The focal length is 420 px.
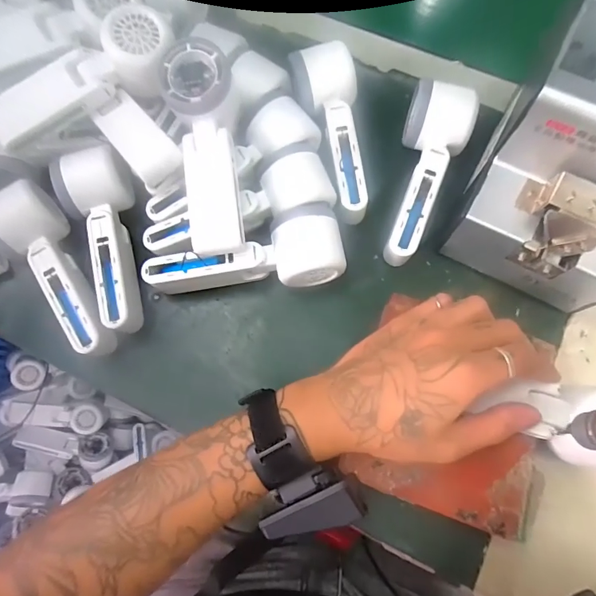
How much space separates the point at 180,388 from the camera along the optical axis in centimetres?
36.3

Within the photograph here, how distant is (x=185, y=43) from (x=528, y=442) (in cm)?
39.3

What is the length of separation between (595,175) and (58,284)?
404mm

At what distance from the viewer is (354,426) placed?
26.8 centimetres

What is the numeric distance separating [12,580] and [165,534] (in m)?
0.089

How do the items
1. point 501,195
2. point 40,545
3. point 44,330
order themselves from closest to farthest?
1. point 40,545
2. point 501,195
3. point 44,330

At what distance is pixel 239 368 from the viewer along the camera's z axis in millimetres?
362

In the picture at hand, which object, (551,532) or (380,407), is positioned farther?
(551,532)

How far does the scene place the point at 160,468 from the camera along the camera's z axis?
10.88 inches

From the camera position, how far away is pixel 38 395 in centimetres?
74.7

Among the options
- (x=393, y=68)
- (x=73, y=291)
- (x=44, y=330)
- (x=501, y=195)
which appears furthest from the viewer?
(x=393, y=68)

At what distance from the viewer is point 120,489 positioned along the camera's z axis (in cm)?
27.3

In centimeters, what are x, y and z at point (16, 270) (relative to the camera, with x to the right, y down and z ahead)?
(-25.7, -2.5, 38.6)

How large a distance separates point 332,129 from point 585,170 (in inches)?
7.72

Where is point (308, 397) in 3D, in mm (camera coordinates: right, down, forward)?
(7, 67, 284)

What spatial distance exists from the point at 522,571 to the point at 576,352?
17.7 centimetres

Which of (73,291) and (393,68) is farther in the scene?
(393,68)

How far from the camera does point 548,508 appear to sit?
12.84 inches

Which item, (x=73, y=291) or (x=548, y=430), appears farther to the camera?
(x=73, y=291)

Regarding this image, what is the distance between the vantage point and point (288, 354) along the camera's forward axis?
1.196 ft

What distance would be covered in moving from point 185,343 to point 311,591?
28.8 cm

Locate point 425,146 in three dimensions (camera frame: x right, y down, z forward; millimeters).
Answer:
(112, -133, 373)

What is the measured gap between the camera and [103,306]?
0.341 meters
